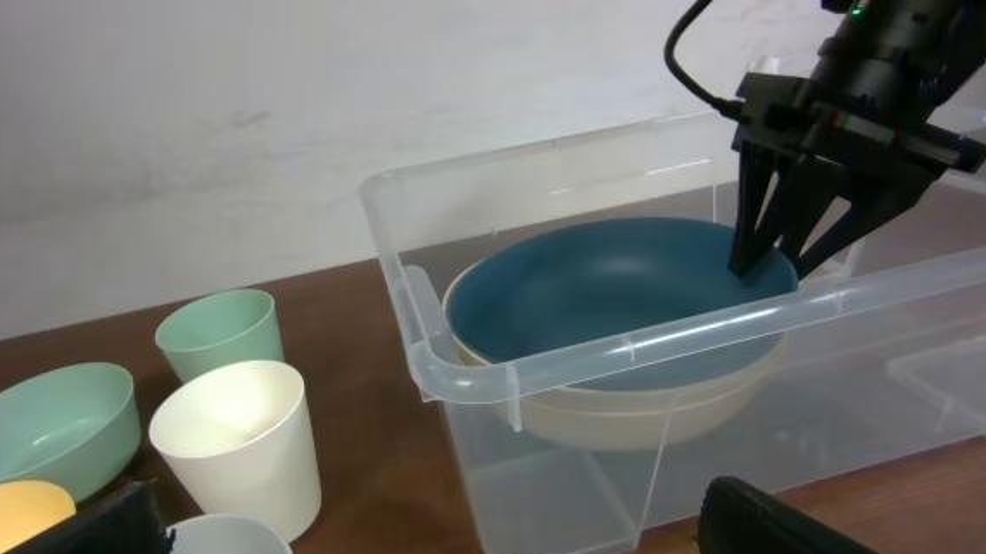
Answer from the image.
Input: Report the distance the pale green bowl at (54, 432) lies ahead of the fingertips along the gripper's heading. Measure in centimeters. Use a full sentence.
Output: Along where the gripper points, the separation between its tips and the pale green bowl at (54, 432) is 26.2 centimeters.
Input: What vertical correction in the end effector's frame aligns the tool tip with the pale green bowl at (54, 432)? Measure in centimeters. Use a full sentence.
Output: In the gripper's own frame, the vertical correction needed to align with the pale green bowl at (54, 432) is 19.2 centimeters down.
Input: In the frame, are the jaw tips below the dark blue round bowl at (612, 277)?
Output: Yes.
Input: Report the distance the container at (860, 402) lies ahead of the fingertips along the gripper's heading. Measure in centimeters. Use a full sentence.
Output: Along where the gripper points, the separation between its tips and the container at (860, 402) is 14.3 centimeters.
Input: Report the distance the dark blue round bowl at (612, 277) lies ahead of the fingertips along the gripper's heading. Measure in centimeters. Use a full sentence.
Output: Along where the gripper points, the separation between its tips and the dark blue round bowl at (612, 277) is 32.3 centimeters.
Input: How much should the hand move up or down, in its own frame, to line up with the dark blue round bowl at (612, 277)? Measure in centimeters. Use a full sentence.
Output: The TCP, moving up or down in the gripper's own frame to center on the dark blue round bowl at (612, 277), needs to go 9.1 centimeters down.
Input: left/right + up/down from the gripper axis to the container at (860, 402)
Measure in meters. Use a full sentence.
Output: The alignment correction needed for the container at (860, 402) in the tool frame is 0.198 meters right and 0.080 meters down.
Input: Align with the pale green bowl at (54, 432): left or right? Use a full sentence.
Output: The side of the gripper that the pale green bowl at (54, 432) is on is the left.
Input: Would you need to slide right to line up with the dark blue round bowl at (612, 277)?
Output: Yes
